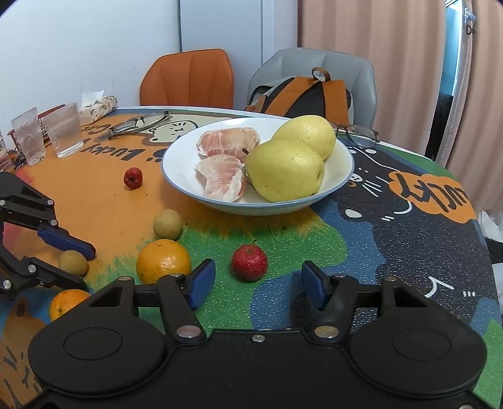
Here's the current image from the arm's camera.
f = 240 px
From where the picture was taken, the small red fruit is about 0.15 m away.
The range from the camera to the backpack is 0.65 m.
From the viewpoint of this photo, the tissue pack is 0.53 m away.
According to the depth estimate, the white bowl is 0.19 m from the camera.
